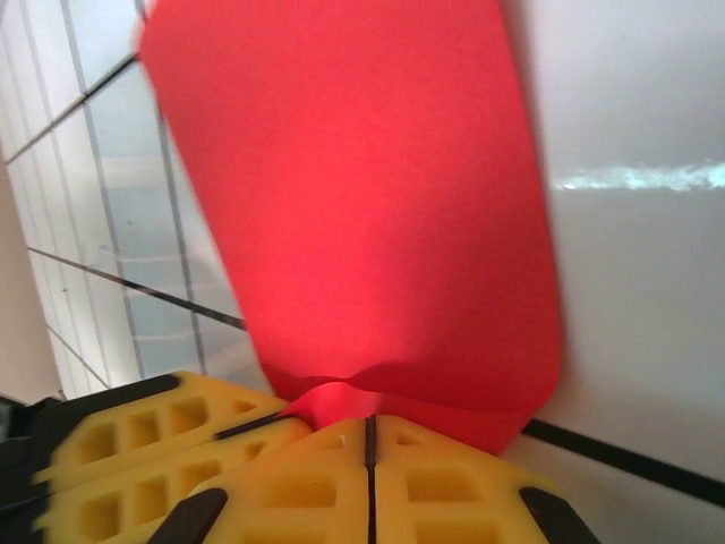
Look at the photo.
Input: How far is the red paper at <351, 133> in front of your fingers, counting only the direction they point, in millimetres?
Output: About 27mm
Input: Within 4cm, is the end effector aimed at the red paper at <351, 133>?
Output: No
